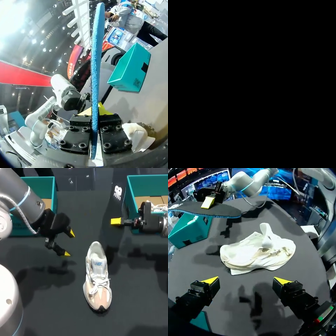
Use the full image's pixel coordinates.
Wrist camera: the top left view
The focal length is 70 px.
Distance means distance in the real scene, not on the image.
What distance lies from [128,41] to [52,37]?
5.843 m

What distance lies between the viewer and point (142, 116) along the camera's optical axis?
0.212 metres

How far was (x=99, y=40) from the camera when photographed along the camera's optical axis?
0.057 metres

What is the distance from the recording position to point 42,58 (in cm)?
481.5

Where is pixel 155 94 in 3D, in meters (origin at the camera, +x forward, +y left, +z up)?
(0.196, -0.286, -0.048)

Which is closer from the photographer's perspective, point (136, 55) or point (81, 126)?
point (81, 126)

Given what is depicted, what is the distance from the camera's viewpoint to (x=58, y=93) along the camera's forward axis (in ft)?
1.228

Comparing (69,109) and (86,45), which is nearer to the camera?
(69,109)

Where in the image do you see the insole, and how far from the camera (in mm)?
[96, 69], 65 mm

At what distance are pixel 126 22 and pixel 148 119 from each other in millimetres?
1280

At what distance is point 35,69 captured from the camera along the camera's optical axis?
476.5 cm

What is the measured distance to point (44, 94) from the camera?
6.154 m

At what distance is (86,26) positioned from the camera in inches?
218.59

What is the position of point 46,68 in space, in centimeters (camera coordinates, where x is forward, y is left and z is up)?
(549.1, 318.1, 122.3)

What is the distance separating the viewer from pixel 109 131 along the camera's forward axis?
63mm

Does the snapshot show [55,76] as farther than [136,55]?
Yes

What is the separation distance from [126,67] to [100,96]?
2.408 meters

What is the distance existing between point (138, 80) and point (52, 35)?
236.70 inches
